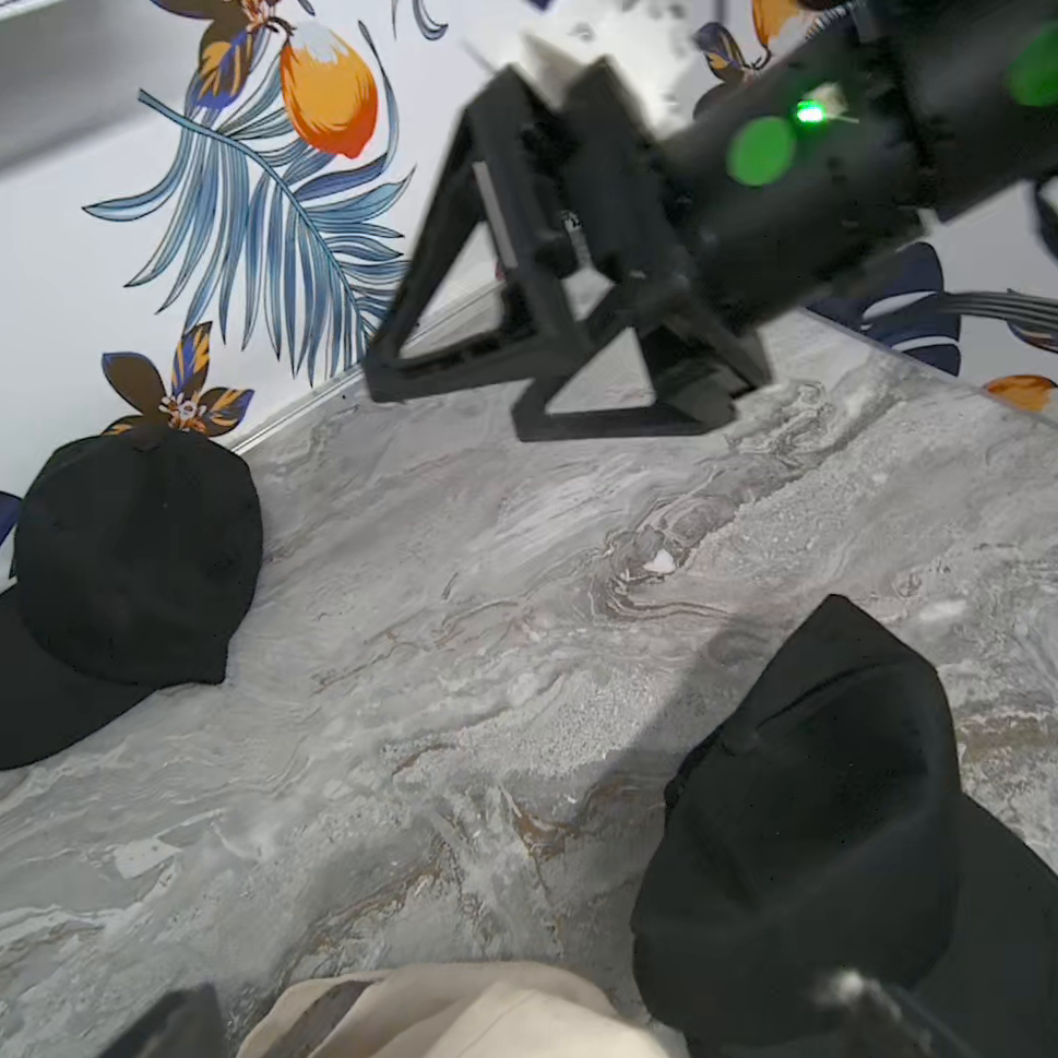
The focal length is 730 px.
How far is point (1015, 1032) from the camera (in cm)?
30.0
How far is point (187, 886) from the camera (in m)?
0.397
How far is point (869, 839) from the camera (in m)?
0.272
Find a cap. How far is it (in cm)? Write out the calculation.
Location: (119, 611)
Edge pixels: (14, 556), (217, 683)
Apparent size = √((217 - 14)² + (683 - 556)²) = 239 px
Actual size ≈ 14.4 cm
Depth = focal length × actual size / apparent size = 730 × 14.4 / 239 = 44.0 cm
